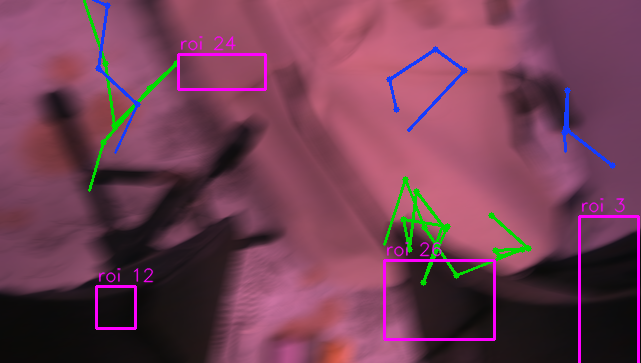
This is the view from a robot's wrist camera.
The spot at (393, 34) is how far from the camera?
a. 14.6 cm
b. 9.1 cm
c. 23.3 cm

c

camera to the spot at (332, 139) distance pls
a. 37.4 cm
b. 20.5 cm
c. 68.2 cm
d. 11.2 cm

b

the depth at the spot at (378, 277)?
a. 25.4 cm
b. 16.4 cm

a

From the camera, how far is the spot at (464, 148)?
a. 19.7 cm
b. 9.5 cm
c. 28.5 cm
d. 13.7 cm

c

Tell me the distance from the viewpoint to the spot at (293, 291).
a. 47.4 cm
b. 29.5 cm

b

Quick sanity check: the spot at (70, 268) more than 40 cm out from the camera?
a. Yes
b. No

b

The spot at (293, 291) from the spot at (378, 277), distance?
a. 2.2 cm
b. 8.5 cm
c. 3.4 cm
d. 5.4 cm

b

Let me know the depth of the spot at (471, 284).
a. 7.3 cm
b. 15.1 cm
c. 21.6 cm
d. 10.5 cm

a

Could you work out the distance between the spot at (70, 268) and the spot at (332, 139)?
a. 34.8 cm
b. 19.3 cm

b

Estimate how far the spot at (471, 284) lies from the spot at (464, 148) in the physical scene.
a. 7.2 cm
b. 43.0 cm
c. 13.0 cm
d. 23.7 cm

d

